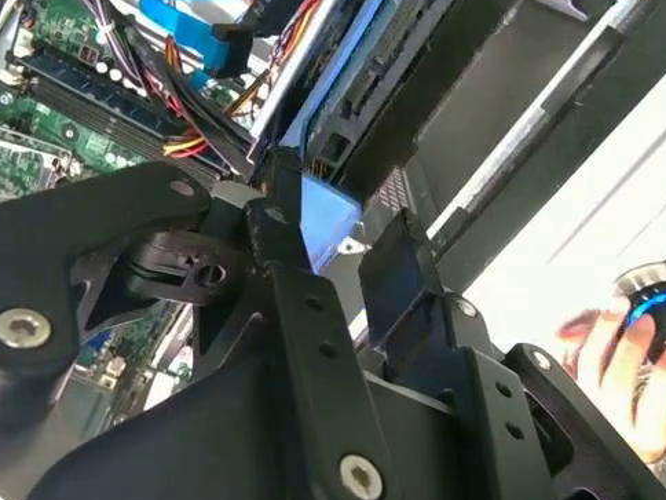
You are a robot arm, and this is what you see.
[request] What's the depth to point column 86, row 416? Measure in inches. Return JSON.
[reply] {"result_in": 16.3}
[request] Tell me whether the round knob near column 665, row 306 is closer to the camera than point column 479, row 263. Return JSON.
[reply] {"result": false}
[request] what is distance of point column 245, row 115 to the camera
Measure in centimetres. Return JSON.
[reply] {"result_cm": 29.3}
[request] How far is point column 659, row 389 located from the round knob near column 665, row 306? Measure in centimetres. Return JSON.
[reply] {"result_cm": 5.9}
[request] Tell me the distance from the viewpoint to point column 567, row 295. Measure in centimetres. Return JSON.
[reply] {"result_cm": 43.7}
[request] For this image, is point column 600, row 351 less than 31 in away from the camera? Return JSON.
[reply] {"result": true}
